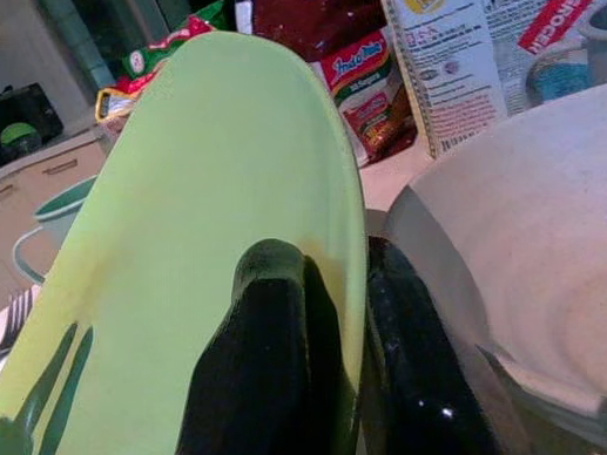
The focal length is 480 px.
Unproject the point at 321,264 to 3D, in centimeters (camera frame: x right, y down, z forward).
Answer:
(0.4, 0.8, 10.1)

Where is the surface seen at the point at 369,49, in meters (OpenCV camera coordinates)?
(0.051, -0.139, 0.368)

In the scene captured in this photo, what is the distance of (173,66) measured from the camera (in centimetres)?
21.7

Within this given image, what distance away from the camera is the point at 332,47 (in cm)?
35.9

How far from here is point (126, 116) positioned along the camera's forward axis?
445 mm

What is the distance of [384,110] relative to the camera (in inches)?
15.19

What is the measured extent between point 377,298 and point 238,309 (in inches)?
0.81

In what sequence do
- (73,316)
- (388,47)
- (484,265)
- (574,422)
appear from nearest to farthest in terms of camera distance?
(574,422)
(484,265)
(73,316)
(388,47)

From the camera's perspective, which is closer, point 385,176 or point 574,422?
point 574,422

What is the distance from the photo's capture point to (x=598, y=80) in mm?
216

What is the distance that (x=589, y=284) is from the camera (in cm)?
17.9

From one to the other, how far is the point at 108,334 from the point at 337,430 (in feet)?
0.59

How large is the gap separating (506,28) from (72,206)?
291mm

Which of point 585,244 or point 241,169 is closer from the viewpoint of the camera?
point 241,169

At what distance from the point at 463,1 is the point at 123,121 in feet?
1.06

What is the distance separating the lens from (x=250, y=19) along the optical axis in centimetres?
40.6

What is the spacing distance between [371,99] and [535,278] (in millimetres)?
233

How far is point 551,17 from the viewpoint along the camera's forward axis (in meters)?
0.25

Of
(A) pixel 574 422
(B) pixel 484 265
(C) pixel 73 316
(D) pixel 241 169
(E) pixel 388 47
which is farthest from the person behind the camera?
(E) pixel 388 47

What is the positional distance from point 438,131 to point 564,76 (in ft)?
0.25

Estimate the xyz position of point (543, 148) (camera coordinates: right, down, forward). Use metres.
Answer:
(0.100, -0.033, 0.199)

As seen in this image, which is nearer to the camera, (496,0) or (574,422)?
(574,422)

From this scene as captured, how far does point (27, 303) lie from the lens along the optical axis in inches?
15.78
